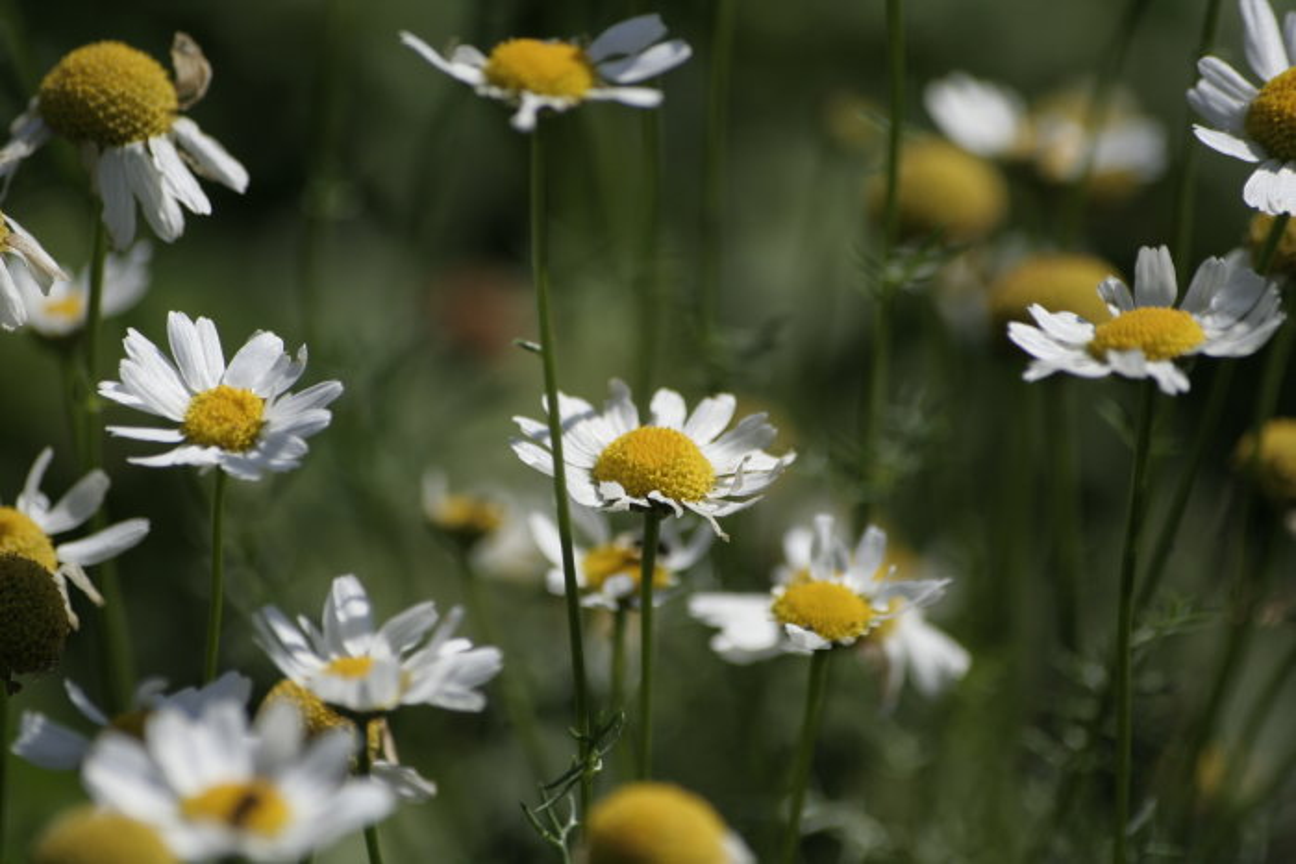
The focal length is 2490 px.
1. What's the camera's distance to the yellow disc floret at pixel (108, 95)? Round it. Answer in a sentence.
I'd estimate 11 in.
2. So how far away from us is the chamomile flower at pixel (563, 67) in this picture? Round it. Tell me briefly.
Roughly 10 in.
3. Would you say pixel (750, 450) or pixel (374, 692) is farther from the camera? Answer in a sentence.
It's pixel (750, 450).
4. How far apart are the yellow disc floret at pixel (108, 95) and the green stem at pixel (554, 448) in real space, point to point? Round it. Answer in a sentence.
My estimate is 3 in.
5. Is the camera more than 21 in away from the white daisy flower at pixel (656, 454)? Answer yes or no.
No.
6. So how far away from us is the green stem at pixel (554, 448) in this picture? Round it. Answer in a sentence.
The depth is 10 in.
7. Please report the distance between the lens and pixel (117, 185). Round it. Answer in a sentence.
The depth is 11 in.
